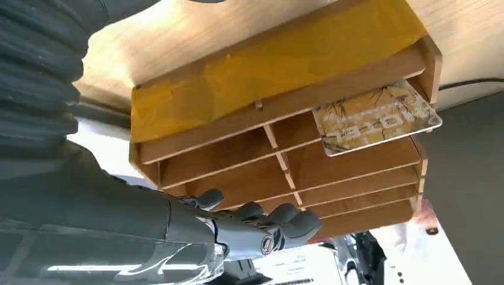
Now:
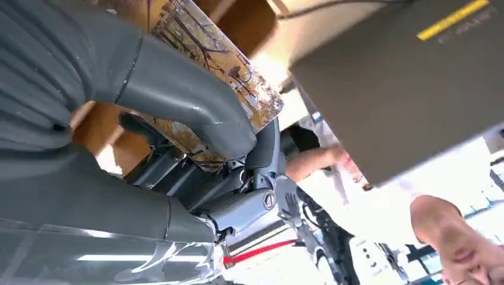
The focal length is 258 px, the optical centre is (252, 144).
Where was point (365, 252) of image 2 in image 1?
[400, 276]
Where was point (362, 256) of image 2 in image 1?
[395, 279]
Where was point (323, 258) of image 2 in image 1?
[353, 271]
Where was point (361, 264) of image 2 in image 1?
out of view
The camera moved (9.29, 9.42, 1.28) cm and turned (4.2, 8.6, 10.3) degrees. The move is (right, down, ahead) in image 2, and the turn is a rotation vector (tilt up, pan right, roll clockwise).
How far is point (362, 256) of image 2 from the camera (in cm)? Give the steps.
Match in image 1: (395, 279)
Lens distortion: small
Without the rotation = (395, 279) rotated by (-4.2, -8.6, -10.3) degrees = (374, 269)
Disparity in y = 269 - 256 = 13 px
Pixels from centre = 269 - 144 = 125 px
Depth = (focal length × move down - pixels from centre × move ahead) / disparity = (258 × 9.42 - 125 × 1.28) / 13 = (2430.36 - 160) / 13 = 2270.36 / 13 = 174.6 cm
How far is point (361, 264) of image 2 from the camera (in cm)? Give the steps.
Match in image 1: out of view, so can't triangulate
Depth ≈ 174.1 cm
